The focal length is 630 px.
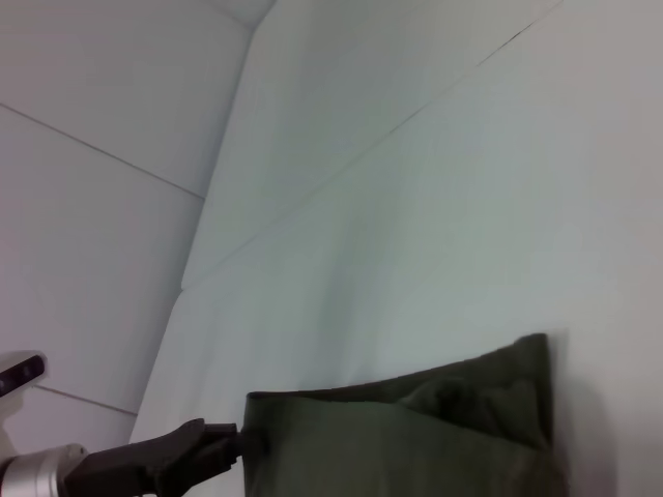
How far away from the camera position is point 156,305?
40.84 inches

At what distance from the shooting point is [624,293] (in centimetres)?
30.5

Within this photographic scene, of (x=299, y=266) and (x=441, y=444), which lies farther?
(x=299, y=266)

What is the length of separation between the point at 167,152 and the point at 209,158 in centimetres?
8.1

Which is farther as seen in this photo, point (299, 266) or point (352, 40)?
point (352, 40)

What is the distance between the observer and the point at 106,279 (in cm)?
100.0

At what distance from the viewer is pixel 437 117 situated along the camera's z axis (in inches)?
20.78

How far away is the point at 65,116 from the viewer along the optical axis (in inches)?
39.97

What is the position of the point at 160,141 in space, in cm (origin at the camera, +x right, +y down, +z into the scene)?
(-31.2, -19.4, 110.9)

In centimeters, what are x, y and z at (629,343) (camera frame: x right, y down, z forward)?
(13.4, 4.2, 29.1)

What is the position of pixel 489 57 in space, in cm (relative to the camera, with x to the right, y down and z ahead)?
(11.9, -15.3, 49.7)

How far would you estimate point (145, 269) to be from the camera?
1.041 m

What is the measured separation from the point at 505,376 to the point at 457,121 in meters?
0.238

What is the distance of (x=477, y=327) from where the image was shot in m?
0.382

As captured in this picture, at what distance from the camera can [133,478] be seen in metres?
0.403

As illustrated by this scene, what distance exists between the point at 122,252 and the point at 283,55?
1.368 feet

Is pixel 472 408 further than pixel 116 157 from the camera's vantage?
No

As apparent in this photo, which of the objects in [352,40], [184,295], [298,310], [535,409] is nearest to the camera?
[535,409]

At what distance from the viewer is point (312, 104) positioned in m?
0.821

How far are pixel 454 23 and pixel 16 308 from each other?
727mm

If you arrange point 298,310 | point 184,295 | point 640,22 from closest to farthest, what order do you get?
point 640,22 → point 298,310 → point 184,295

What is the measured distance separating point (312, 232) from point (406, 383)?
0.955ft

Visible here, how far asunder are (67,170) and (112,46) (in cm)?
24.7
